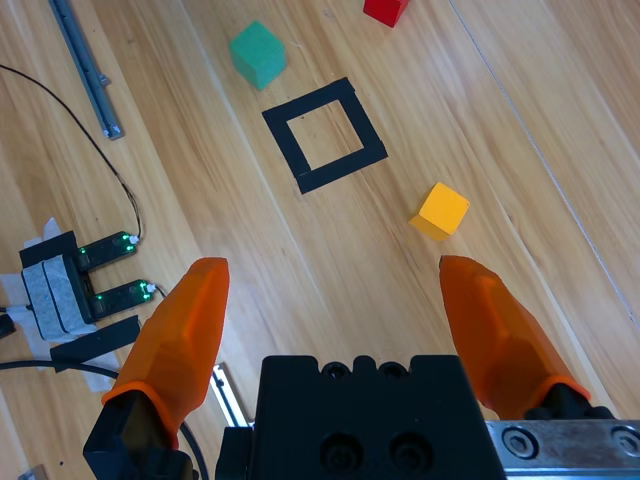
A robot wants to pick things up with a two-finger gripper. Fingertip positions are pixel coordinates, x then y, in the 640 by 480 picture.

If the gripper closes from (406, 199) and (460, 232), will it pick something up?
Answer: Yes

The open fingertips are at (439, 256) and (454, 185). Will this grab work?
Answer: Yes

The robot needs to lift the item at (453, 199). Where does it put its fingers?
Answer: [[409, 199], [459, 231]]

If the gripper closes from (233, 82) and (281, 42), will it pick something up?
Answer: Yes

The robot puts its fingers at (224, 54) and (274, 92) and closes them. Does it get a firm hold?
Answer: Yes

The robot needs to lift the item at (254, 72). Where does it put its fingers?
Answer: [[235, 33], [283, 94]]

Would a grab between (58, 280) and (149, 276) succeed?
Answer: No

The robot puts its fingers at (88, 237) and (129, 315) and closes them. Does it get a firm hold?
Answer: Yes

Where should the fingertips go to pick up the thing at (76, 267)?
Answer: [[80, 240], [109, 324]]

